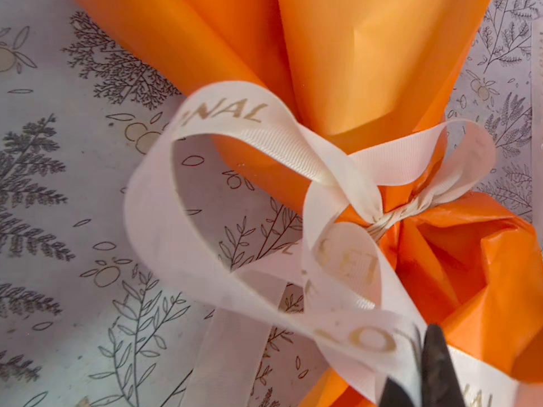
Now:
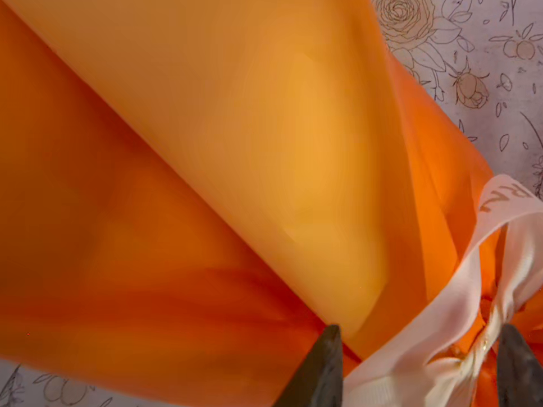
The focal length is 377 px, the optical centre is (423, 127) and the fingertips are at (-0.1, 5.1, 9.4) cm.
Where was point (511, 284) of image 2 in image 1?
[435, 188]
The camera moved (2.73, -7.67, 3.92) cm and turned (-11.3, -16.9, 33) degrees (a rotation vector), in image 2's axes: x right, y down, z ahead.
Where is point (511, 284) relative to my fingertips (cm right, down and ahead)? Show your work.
Match in image 1: (435, 188)
Lens distortion: small
Corrected for the turn = (435, 188) rotated by (11.3, 16.9, -33) degrees = (556, 68)
Shift in y = 68 − 284 = -216 px
Pixels from centre = 68 − 127 = -59 px
Depth = (focal length × move down − pixels from centre × move ahead) ÷ shift = (377 × (-7.67) − (-59) × 3.92) ÷ (-216) = (-2891.59 − (-231.28)) ÷ (-216) = -2660.31 ÷ (-216) = 12.3 cm
Right of the camera ≈ 2.9 cm
Down from the camera ≈ 4.8 cm
Offset = (right, down, depth) − fingertips = (2.9, 4.8, 12.3) − (-0.1, 5.1, 9.4) = (3.0, -0.3, 2.9) cm
Is that point where the fingertips would close? no
